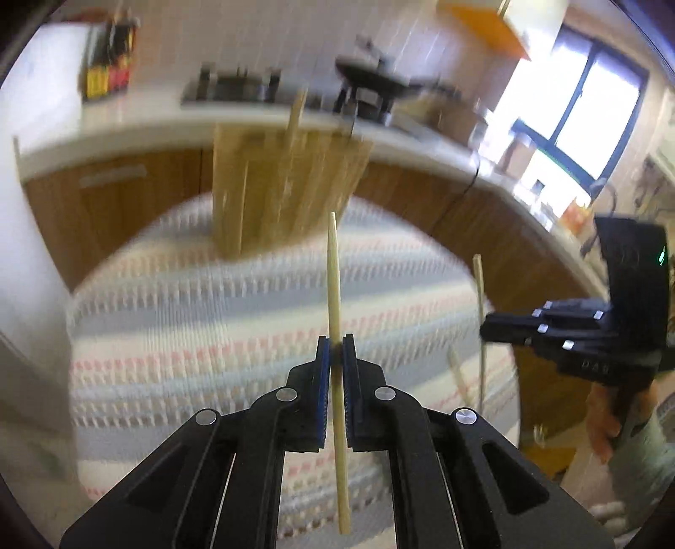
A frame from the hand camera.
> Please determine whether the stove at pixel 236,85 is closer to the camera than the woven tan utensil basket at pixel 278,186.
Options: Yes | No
No
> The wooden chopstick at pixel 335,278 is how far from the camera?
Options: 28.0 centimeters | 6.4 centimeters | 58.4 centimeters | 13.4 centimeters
13.4 centimeters
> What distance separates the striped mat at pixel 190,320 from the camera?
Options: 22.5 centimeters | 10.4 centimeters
22.5 centimeters
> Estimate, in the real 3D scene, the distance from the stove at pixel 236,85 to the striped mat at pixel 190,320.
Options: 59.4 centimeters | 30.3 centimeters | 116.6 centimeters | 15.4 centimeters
59.4 centimeters
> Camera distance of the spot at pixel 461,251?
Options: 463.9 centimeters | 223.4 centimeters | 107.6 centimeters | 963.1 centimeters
107.6 centimeters
